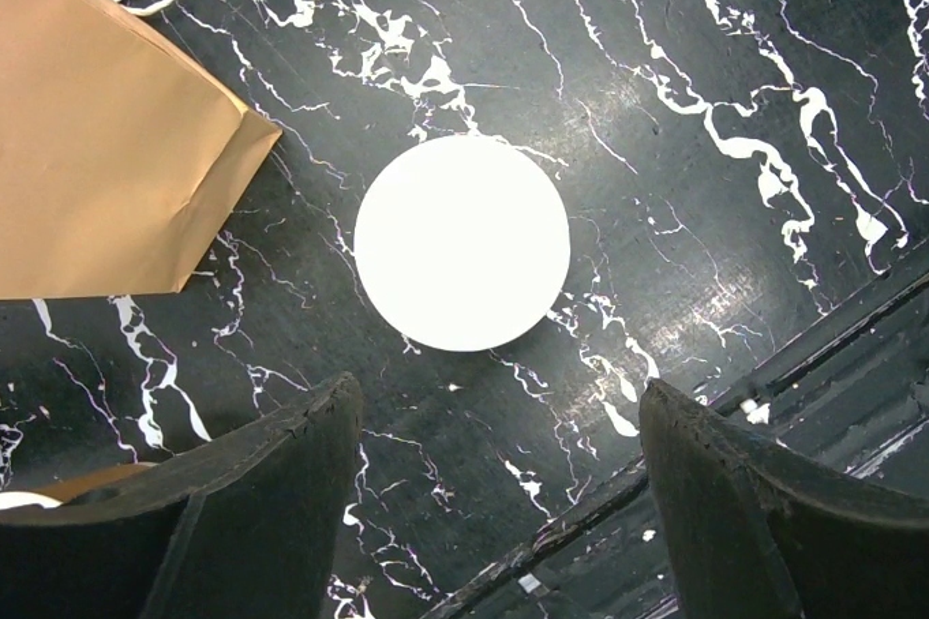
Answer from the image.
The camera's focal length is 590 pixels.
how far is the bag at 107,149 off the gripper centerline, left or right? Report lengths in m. left: 0.149m
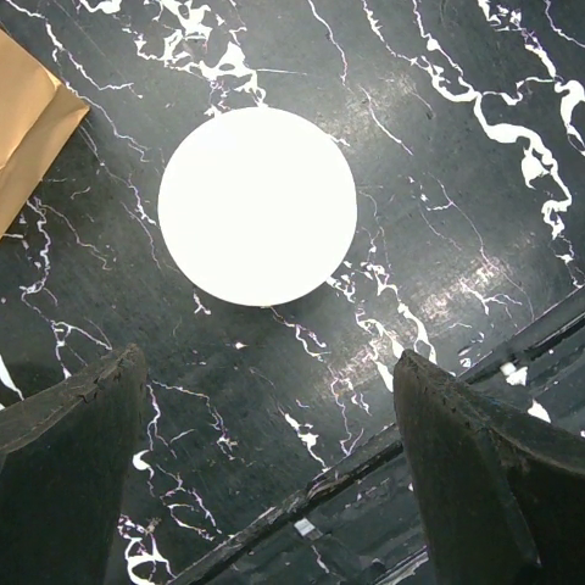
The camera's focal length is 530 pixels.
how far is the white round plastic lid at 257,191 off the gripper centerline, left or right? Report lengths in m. left: 0.006m
